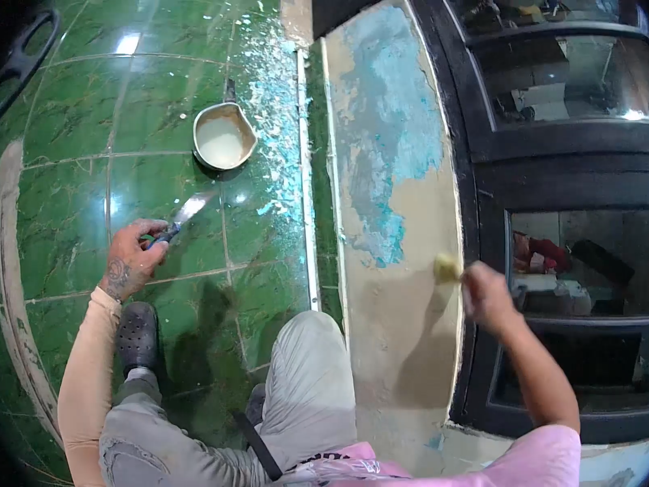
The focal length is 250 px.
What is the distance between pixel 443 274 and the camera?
1.616ft

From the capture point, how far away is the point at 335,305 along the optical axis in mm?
792

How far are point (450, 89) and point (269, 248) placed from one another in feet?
2.078

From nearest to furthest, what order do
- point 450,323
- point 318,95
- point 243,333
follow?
point 450,323 < point 243,333 < point 318,95

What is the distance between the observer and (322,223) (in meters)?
0.788

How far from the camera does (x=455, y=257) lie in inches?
18.79

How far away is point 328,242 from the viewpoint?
78.2cm

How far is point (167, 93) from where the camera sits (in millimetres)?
477

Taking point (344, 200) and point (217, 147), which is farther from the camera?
point (344, 200)

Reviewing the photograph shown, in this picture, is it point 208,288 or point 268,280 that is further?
point 268,280

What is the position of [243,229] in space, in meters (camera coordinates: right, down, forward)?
(-0.220, -0.039, 0.653)

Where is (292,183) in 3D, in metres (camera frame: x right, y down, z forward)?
(-0.101, -0.185, 0.753)

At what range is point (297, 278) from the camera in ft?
2.521

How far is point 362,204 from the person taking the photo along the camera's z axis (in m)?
0.662

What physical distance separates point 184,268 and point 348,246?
1.491ft

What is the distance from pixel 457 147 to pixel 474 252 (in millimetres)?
232

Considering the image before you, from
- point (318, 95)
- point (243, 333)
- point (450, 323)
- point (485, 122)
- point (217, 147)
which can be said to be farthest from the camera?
point (318, 95)

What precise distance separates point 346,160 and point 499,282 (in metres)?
0.522

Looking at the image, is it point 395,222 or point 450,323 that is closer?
point 450,323

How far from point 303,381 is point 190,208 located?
468 millimetres

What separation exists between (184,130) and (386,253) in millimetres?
620

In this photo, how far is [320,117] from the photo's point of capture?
2.456ft

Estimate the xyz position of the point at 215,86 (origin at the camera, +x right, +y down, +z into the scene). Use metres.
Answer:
(-0.313, -0.438, 0.551)
